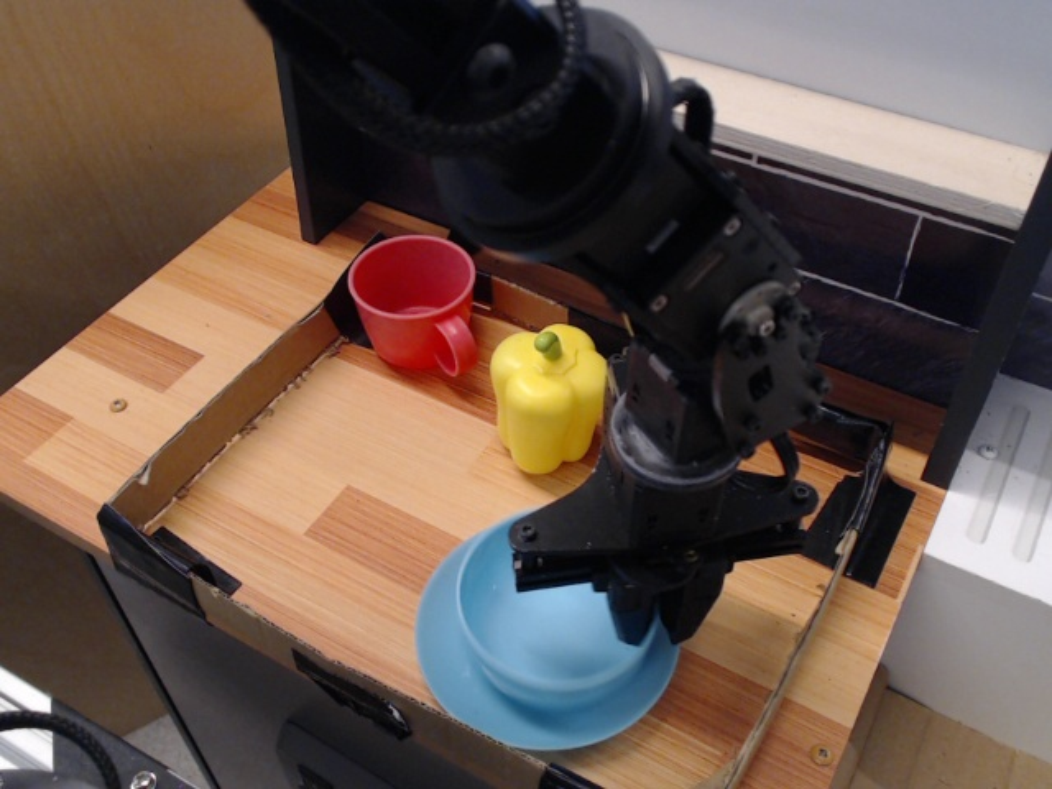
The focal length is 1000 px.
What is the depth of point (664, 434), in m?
0.276
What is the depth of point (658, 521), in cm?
30.7
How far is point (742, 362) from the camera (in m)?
0.236
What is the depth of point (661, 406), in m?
0.270
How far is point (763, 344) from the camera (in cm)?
23.6
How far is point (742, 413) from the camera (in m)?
0.255
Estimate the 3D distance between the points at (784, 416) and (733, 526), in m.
0.062
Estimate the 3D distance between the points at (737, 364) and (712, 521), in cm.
9.0
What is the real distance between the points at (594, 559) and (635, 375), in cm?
8.5
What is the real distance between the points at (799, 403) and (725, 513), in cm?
6.5
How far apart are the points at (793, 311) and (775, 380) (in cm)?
2.5
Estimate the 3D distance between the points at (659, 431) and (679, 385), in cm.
2.5
